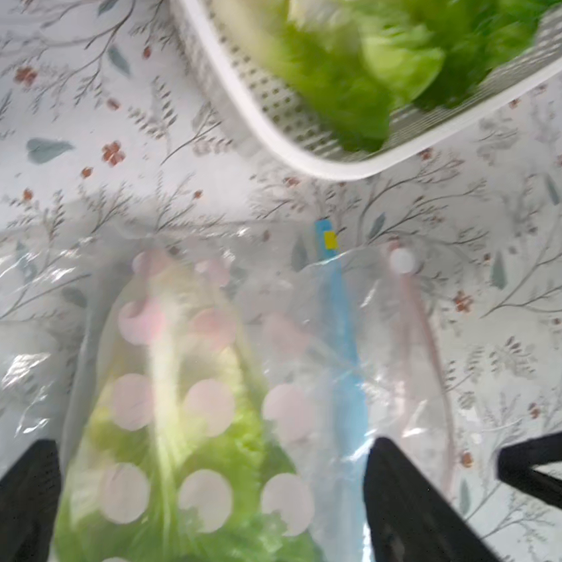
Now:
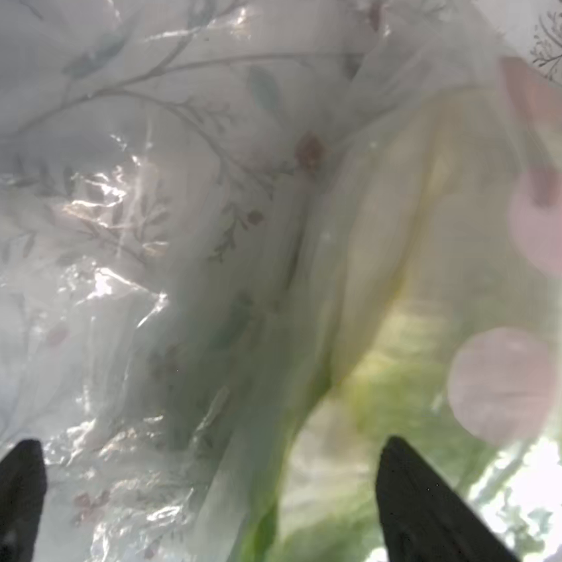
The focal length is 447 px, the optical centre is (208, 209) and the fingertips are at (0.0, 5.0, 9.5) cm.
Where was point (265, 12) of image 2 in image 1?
[64, 263]
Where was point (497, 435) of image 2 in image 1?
[135, 426]
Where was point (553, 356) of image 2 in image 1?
[150, 380]
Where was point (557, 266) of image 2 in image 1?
[144, 339]
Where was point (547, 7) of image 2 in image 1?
[251, 188]
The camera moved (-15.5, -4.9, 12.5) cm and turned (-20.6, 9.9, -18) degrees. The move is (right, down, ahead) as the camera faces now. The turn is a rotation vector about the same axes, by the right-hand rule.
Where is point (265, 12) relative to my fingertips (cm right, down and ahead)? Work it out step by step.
Match in image 1: (64, 263)
Lens distortion: small
Without the rotation = (64, 263) rotated by (20.6, -9.9, 18) degrees = (-19, 33)
Shift in x = -19 - 265 = -284 px
Pixels from centre = -19 - 208 = -227 px
Depth = (focal length · move right - pixels from centre · move ahead) / shift = (447 · (-15.5) - (-227) · 12.5) / (-284) = (-6928.5 - (-2837.5)) / (-284) = -4091 / (-284) = 14.4 cm
Right of the camera ≈ 1.8 cm
Down from the camera ≈ -5.9 cm
Offset = (right, down, depth) - fingertips = (1.8, -5.9, 14.4) - (0.0, 5.0, 9.5) = (1.8, -10.9, 4.9) cm
Between the fingers? no
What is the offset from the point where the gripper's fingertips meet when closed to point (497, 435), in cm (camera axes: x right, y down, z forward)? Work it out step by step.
Match in image 1: (135, 426)
Lens distortion: small
Without the rotation = (135, 426) rotated by (20.6, -9.9, 18) degrees = (26, 216)
Shift in x = 26 - 497 = -471 px
Pixels from centre = 26 - 208 = -182 px
Depth = (focal length · move right - pixels from centre · move ahead) / shift = (447 · (-15.5) - (-182) · 12.5) / (-471) = (-6928.5 - (-2275)) / (-471) = -4653.5 / (-471) = 9.9 cm
Right of the camera ≈ 6.4 cm
Down from the camera ≈ 4.7 cm
Offset = (right, down, depth) - fingertips = (6.4, 4.7, 9.9) - (0.0, 5.0, 9.5) = (6.4, -0.3, 0.4) cm
Between the fingers? no
